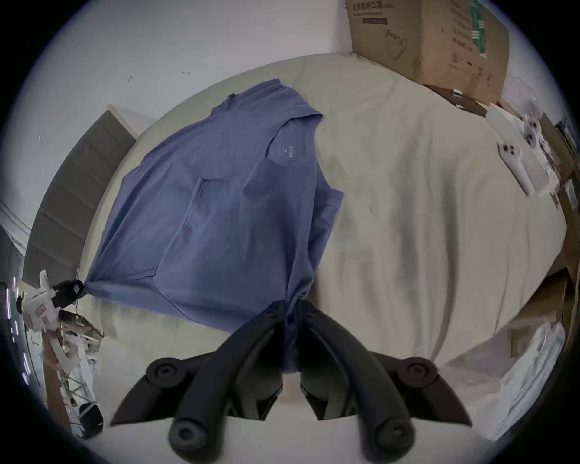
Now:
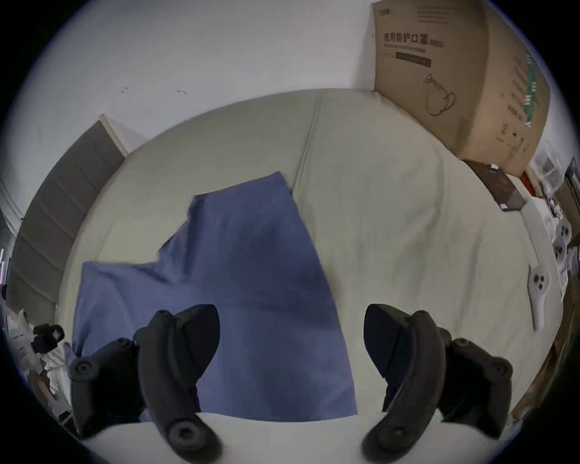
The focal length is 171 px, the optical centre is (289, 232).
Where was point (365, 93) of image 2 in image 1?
[343, 54]
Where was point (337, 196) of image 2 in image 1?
[317, 96]
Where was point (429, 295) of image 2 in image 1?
[384, 123]
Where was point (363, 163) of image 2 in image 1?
[335, 84]
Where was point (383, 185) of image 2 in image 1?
[347, 90]
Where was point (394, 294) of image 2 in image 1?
[357, 121]
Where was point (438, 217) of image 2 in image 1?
[389, 100]
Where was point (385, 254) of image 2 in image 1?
[349, 110]
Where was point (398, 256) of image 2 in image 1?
[357, 110]
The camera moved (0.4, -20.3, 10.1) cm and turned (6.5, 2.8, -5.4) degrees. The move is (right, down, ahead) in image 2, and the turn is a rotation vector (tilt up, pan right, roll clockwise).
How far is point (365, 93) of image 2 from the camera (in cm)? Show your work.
Match in image 1: (343, 54)
Lens distortion: too large to triangulate
Depth by eye ≈ 51.7 cm
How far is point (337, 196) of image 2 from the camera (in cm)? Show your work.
Match in image 1: (317, 96)
Lens distortion: too large to triangulate
Depth by eye ≈ 22.5 cm
